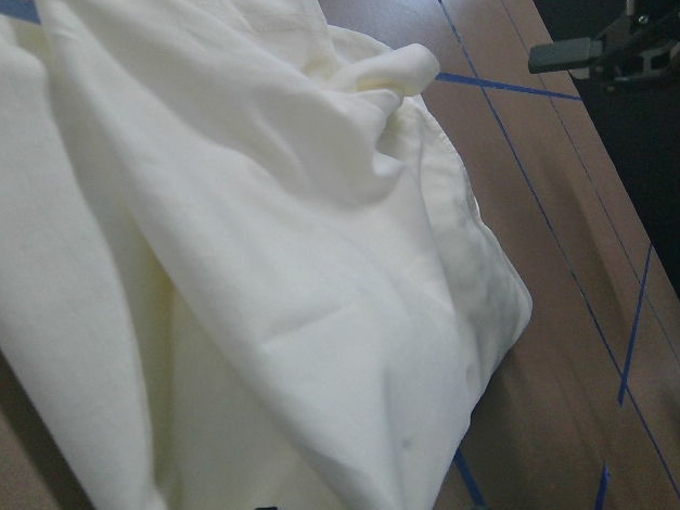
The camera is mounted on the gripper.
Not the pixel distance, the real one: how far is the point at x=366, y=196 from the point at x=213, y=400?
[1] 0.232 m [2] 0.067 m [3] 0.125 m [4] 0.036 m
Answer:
[3]
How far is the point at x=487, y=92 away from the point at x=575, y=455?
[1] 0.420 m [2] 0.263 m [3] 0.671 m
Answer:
[1]
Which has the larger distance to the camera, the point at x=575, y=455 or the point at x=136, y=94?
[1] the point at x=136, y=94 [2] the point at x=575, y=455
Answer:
[2]
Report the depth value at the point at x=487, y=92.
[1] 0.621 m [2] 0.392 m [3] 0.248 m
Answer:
[1]
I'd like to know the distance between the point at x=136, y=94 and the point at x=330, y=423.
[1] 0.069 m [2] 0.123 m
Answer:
[2]
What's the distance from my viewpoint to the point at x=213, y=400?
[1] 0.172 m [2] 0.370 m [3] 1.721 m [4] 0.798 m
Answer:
[1]
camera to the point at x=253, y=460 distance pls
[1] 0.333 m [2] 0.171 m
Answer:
[2]
